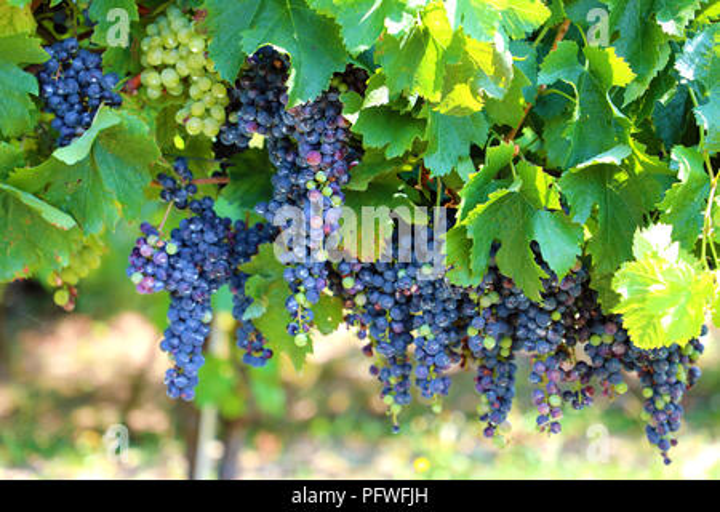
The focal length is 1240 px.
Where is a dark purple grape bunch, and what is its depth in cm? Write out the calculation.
Position in the image: (242, 300)
Endpoints: (242, 221), (250, 365)
Apparent span = √((250 - 242)² + (365 - 221)²) = 144 px
Real span ≈ 14.0 cm
Distance = focal length × real span / apparent span = 1240 × 14.0 / 144 = 120.6 cm
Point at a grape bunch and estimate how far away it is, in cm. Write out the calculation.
Position in the image: (186, 274)
Endpoints: (183, 399), (186, 162)
Apparent span = √((186 - 183)² + (399 - 162)²) = 237 px
Real span ≈ 21.9 cm
Distance = focal length × real span / apparent span = 1240 × 21.9 / 237 = 114.6 cm
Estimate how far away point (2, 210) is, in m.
1.101
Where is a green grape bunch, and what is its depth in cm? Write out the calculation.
Position in the image: (76, 272)
Endpoints: (55, 303), (100, 237)
Apparent span = √((100 - 55)² + (303 - 237)²) = 80 px
Real span ≈ 8.3 cm
Distance = focal length × real span / apparent span = 1240 × 8.3 / 80 = 128.7 cm
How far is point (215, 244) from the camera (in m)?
1.164
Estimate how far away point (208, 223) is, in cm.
116.6
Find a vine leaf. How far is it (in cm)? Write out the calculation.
Position in the image: (98, 172)
Endpoints: (50, 202), (152, 138)
Apparent span = √((152 - 50)² + (202 - 138)²) = 120 px
Real span ≈ 10.7 cm
Distance = focal length × real span / apparent span = 1240 × 10.7 / 120 = 110.6 cm
